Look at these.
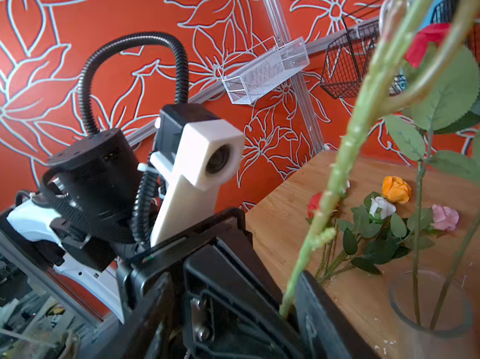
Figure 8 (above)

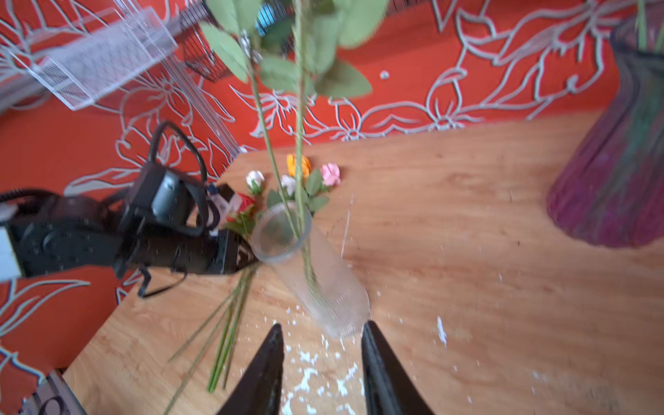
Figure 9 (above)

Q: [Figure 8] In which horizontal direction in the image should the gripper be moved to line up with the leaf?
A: right
